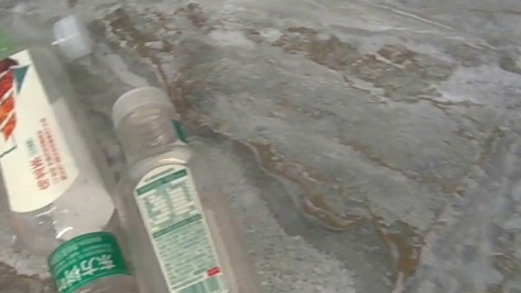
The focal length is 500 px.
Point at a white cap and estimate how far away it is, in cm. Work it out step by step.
Pixel: (148, 94)
Edges: (112, 112), (167, 94)
Size in pixels = √((167 - 112)² + (112 - 94)²) = 58 px
Physical size ≈ 3.7 cm
Distance = focal length · physical size / size in pixels = 500 · 3.7 / 58 = 31.9 cm
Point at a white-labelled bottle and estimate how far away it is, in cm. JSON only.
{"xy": [199, 284], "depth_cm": 23.1}
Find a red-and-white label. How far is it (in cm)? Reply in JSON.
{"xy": [37, 164], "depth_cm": 28.4}
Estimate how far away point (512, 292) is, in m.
0.25
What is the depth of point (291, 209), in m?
0.30
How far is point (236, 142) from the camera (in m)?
0.34
